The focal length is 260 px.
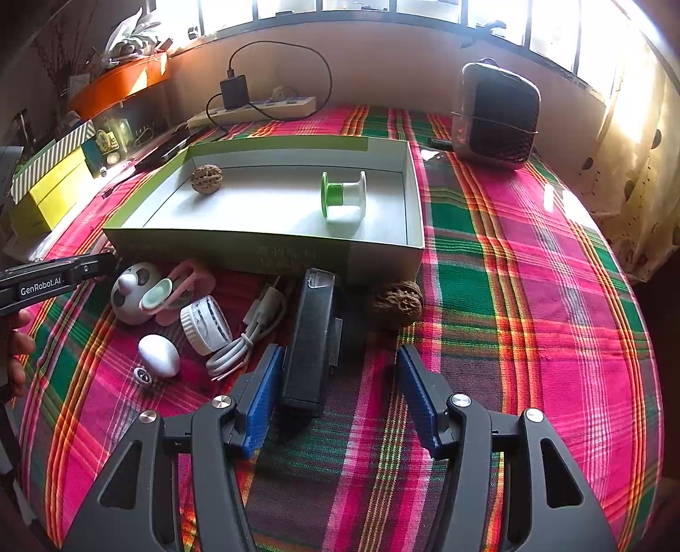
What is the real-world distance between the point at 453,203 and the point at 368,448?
0.665ft

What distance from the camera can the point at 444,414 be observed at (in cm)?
7.0

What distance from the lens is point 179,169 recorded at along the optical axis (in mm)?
229

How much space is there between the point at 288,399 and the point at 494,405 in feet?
0.330

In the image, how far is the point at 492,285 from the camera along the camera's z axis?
15.3 centimetres

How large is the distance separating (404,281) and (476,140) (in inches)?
9.28

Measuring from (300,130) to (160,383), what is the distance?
1.161 ft

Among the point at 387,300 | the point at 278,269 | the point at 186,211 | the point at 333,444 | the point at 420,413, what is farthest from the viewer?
the point at 186,211

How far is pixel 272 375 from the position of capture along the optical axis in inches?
3.79

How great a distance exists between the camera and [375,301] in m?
0.124

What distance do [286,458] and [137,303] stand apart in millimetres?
125

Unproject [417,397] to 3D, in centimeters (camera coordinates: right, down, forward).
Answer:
(2.8, 4.0, 8.3)

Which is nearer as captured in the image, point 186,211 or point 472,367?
point 472,367

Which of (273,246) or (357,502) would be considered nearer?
(357,502)

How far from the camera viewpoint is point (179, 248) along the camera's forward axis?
0.148 m

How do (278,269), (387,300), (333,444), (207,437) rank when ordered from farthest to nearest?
1. (278,269)
2. (387,300)
3. (333,444)
4. (207,437)

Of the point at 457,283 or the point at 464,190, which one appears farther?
the point at 464,190

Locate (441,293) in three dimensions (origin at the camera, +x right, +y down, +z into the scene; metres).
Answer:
(0.062, 0.005, 0.149)

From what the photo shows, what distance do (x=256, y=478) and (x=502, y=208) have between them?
0.921 feet

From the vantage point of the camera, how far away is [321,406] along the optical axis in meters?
0.095

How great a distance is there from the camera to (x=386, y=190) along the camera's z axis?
21.5 cm

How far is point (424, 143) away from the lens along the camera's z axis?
0.305 m

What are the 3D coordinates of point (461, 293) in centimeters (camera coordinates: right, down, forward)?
(7.6, 0.5, 14.9)
